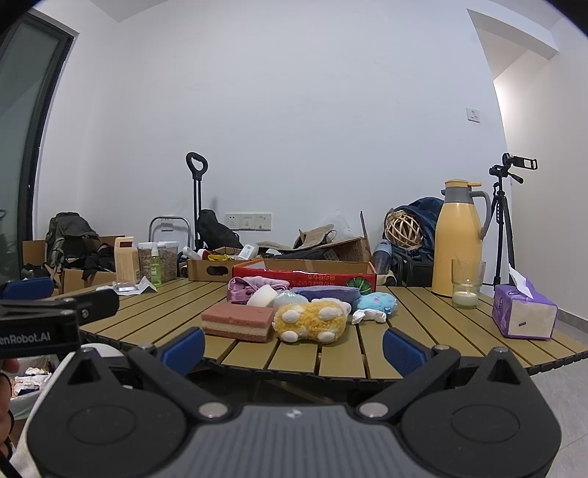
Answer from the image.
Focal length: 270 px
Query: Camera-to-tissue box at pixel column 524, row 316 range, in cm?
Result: 31.6 centimeters
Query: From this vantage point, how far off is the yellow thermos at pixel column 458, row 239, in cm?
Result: 59.7 centimeters
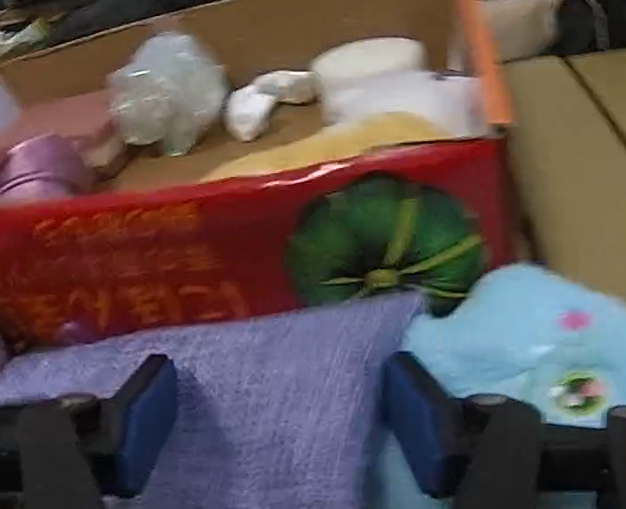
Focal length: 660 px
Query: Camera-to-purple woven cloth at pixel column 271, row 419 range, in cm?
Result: 13.7 centimeters
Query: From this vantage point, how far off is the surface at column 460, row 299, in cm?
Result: 18.9 centimeters
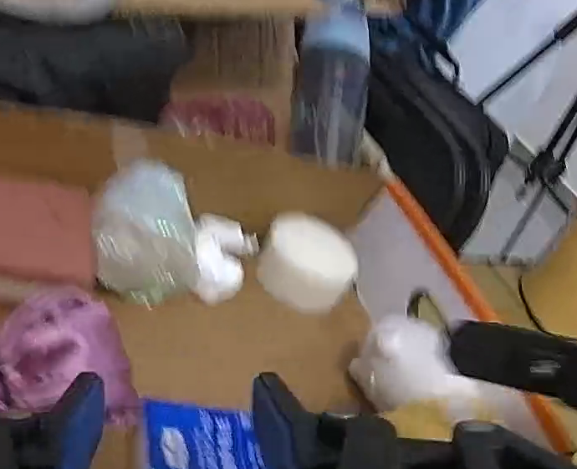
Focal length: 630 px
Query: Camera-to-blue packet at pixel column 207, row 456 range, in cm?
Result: 23.7 centimeters
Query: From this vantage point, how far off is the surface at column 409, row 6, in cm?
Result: 82.1 centimeters
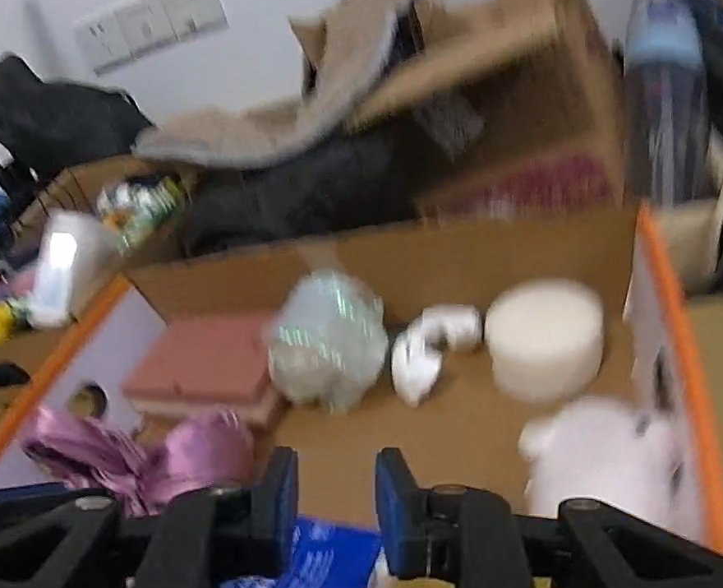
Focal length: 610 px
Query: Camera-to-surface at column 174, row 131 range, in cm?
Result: 52.5 centimeters
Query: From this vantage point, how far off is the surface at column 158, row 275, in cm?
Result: 38.5 centimeters
